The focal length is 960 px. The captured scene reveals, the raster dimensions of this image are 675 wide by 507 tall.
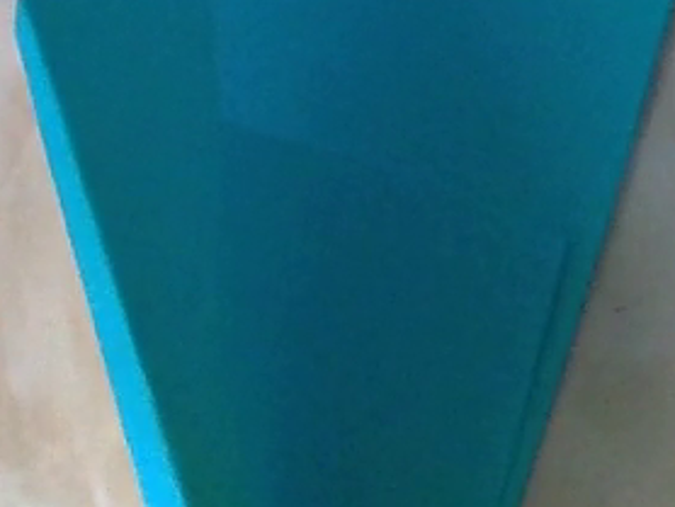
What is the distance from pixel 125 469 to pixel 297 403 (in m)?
0.044

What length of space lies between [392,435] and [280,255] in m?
0.020

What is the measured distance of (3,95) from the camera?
0.475 ft

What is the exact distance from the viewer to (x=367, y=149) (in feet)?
0.284

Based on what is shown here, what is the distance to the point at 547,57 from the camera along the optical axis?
77 mm

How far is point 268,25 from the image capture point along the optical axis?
0.292ft

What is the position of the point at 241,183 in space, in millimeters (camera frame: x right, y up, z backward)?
(-9, 7, -92)

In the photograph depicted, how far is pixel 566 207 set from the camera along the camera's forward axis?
0.078 m

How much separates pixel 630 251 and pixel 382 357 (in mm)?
24

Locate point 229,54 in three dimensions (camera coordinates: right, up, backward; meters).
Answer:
(-0.010, 0.019, -0.091)

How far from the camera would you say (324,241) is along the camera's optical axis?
0.295 feet

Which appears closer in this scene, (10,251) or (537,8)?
(537,8)

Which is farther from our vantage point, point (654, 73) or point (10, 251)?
point (10, 251)

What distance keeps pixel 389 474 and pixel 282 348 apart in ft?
0.051

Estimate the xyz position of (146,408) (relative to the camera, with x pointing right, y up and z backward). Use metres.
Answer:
(-0.024, -0.020, -0.121)

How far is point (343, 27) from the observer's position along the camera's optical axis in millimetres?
86

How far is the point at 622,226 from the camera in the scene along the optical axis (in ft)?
0.247

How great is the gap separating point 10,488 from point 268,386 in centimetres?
7.7

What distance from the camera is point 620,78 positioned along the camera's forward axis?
0.243 ft

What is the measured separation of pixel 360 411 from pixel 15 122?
8.1 centimetres
